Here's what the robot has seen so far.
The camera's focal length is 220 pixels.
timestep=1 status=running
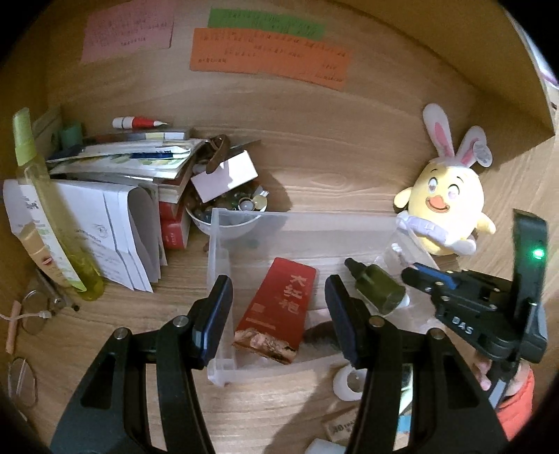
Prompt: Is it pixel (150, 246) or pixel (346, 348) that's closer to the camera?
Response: pixel (346, 348)

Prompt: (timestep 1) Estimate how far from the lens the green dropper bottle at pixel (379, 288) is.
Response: 8.3 inches

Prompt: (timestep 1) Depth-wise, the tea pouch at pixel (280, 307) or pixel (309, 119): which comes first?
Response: the tea pouch at pixel (280, 307)

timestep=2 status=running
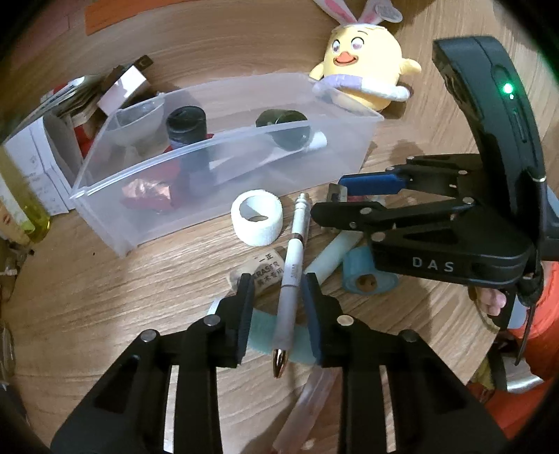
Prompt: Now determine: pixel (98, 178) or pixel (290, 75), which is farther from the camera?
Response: pixel (290, 75)

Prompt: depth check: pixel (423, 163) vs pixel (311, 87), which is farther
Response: pixel (311, 87)

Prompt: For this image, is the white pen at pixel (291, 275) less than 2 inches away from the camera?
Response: no

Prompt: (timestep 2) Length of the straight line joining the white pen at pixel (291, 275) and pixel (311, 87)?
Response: 9.4 inches

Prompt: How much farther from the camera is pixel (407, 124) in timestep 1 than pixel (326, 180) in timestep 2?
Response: 3.5 inches

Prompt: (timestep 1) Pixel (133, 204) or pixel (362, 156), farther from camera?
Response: pixel (362, 156)

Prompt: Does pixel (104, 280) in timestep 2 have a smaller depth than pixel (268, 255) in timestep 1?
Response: yes

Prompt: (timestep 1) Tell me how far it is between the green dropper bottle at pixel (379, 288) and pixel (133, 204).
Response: 10.0 inches

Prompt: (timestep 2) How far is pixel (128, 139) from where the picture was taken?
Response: 8.1 inches

